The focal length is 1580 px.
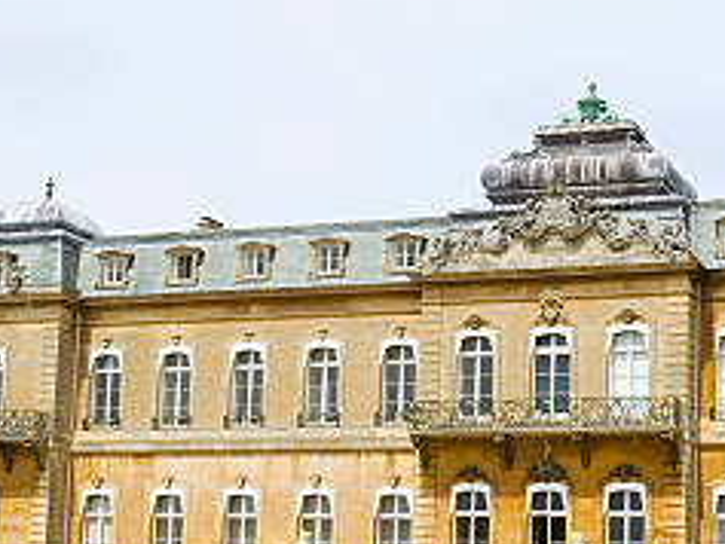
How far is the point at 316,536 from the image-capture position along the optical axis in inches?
1511

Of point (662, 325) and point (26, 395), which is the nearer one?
point (662, 325)

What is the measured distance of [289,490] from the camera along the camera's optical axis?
39.0 m

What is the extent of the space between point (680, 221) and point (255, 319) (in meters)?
11.1

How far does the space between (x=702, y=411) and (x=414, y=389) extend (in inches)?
278

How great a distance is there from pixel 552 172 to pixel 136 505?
13.5 metres

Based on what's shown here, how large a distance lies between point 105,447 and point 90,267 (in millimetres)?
5152

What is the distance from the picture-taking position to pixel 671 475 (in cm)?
3437

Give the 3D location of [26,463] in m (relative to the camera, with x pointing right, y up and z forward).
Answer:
(-8.57, -4.93, 41.44)

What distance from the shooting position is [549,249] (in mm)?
36637

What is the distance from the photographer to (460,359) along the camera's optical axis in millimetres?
37117

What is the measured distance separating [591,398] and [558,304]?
238 centimetres

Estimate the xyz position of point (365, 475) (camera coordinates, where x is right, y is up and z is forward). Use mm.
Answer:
(67, -4924, 38319)

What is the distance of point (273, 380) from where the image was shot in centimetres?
4004

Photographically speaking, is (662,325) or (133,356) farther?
(133,356)

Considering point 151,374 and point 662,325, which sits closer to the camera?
point 662,325

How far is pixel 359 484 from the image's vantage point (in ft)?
126

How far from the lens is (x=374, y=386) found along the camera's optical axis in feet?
127

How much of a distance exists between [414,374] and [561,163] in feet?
21.4

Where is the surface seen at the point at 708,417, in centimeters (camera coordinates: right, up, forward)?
(780, -326, 3515)

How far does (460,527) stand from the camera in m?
36.2
